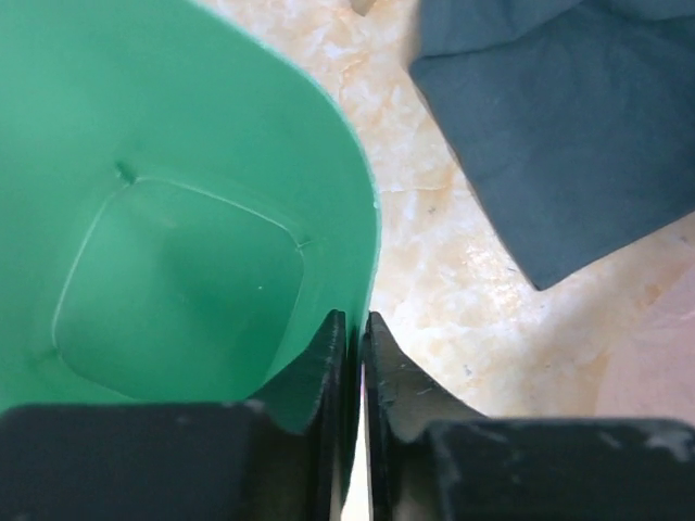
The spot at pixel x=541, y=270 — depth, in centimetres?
Depth: 38.9 cm.

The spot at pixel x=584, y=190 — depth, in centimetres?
Depth: 39.7 cm.

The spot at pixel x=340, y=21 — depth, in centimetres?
Depth: 40.4 cm.

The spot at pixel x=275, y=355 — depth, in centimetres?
Depth: 34.7 cm.

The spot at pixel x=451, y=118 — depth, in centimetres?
Depth: 39.7 cm.

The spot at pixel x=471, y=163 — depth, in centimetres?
Depth: 39.4 cm.

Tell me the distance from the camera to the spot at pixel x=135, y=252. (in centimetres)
It's about 34.1 cm away.

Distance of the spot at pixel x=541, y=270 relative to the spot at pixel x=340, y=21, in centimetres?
Around 27.4 cm.

